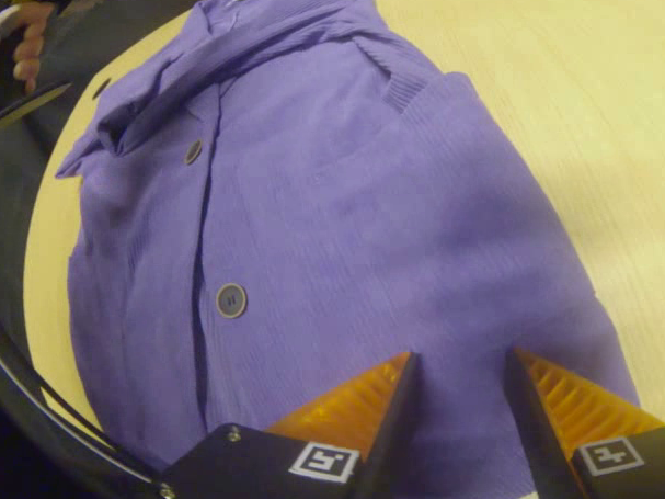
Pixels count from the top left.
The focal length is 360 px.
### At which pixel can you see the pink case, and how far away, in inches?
No pink case in view.

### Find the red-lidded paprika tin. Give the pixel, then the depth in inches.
Not in frame.

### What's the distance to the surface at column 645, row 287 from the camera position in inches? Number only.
3.8

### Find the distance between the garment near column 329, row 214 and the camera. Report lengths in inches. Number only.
6.7

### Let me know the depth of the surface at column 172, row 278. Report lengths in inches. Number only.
8.2

